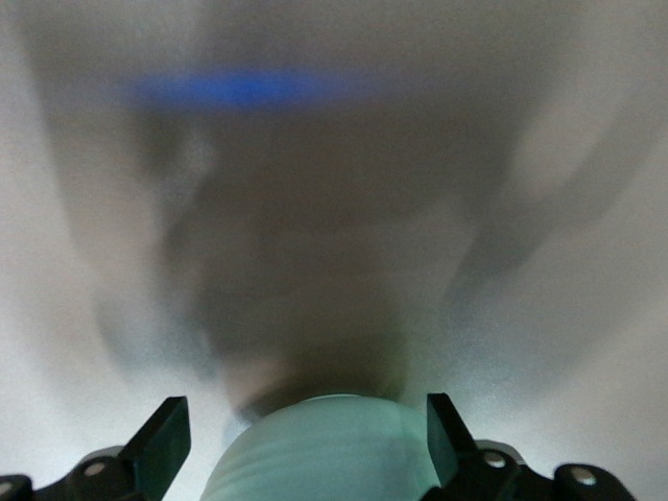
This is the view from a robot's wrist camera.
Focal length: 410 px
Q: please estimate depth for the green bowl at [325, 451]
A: 143 mm
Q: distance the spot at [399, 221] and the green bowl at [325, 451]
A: 85 mm
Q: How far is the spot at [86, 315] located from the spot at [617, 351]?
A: 231 mm
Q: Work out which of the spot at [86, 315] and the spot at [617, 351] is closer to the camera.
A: The spot at [86, 315]
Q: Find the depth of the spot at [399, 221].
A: 125 mm
